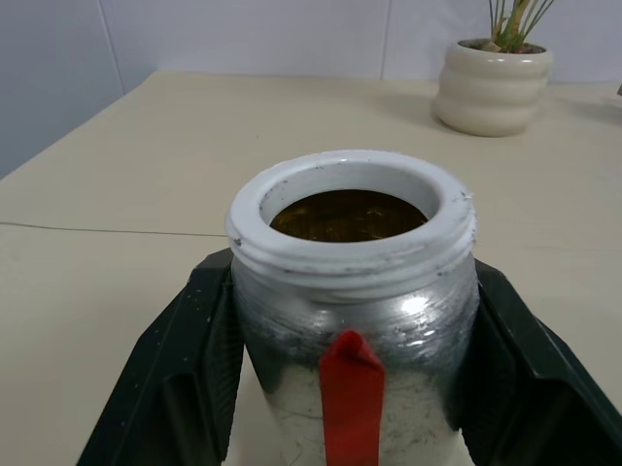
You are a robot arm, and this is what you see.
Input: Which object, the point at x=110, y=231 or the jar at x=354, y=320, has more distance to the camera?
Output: The point at x=110, y=231 is farther.
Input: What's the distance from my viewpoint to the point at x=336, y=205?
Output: Close to 8.2 cm.
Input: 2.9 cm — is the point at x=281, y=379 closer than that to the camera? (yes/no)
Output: no
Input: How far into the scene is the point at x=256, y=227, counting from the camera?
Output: Close to 6.4 cm.
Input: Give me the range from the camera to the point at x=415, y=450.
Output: Around 7.1 cm.
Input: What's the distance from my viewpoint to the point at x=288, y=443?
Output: Its depth is about 7.5 cm.
